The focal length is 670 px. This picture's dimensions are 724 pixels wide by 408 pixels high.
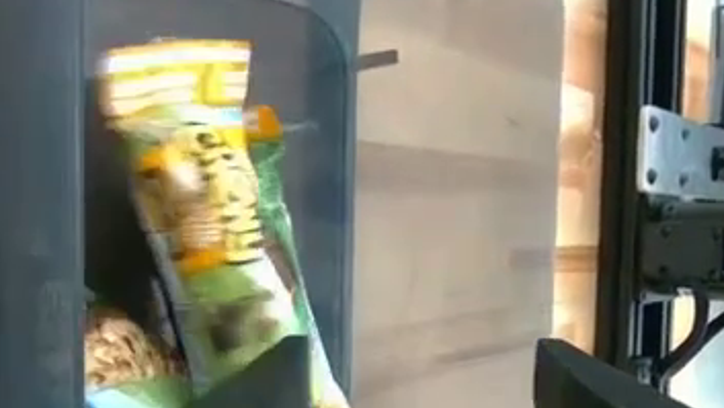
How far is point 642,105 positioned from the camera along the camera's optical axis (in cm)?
39.0

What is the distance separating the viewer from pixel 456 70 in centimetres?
22.1

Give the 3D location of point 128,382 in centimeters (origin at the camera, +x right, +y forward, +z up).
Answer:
(-5.4, 15.1, -4.1)

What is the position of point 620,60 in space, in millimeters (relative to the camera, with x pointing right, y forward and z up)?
(149, 388, 82)

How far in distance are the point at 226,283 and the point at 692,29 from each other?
0.419 m

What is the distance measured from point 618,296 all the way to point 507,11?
9.56 inches

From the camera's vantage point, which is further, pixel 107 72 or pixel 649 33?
pixel 649 33

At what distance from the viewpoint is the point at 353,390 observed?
0.248 metres

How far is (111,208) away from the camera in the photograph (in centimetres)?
17.5

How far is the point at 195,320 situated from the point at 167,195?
31 millimetres

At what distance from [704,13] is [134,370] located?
0.474m

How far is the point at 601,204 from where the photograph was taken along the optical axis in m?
0.388

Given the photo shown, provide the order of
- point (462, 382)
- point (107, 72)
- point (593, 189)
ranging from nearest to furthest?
point (107, 72) → point (462, 382) → point (593, 189)

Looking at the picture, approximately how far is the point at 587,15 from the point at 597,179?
0.091 meters

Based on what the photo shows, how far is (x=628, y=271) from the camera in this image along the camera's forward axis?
0.384m

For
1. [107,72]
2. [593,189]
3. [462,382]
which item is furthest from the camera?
[593,189]

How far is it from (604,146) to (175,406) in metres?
0.306

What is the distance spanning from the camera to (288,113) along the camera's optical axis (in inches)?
8.86

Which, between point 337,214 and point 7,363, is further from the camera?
point 337,214

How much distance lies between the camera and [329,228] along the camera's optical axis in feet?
0.783

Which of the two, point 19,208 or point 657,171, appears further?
point 657,171

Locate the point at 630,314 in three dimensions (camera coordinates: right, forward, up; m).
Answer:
(0.157, 0.384, -0.065)

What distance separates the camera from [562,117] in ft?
1.181
